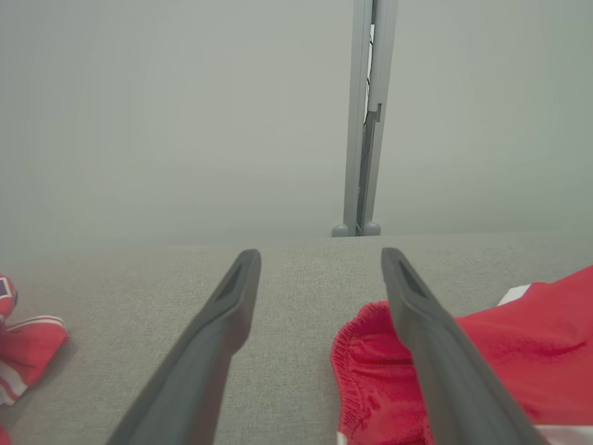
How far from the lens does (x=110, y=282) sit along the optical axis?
1.113ft

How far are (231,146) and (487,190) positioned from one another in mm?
572

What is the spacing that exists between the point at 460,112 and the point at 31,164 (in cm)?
85.9

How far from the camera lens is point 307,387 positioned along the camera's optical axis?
0.666ft

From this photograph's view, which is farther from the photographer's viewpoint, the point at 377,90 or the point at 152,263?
the point at 377,90

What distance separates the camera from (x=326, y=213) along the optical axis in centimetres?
68.8

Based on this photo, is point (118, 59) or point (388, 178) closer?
point (118, 59)

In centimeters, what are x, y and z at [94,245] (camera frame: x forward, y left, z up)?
(71.2, 45.2, -5.1)

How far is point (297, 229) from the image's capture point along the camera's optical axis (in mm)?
705

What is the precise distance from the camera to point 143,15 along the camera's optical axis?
51.8cm

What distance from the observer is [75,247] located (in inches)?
28.14

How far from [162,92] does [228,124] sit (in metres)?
0.125

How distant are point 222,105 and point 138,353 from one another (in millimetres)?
467

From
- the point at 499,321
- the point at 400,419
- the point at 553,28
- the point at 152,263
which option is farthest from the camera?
the point at 553,28

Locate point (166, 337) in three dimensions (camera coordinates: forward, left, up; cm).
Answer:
(25.4, 10.6, -9.4)

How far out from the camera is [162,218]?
0.688 m

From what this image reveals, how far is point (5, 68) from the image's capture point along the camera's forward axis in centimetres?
54.8

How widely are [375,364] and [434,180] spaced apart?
55.1cm

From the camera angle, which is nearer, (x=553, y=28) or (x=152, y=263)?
(x=152, y=263)

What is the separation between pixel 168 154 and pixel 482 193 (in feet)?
2.250

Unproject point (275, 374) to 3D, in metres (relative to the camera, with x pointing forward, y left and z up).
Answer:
(0.215, 0.015, -0.109)

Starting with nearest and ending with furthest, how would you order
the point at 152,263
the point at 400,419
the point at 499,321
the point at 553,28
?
the point at 400,419, the point at 499,321, the point at 152,263, the point at 553,28

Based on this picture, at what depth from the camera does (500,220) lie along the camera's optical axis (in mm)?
691
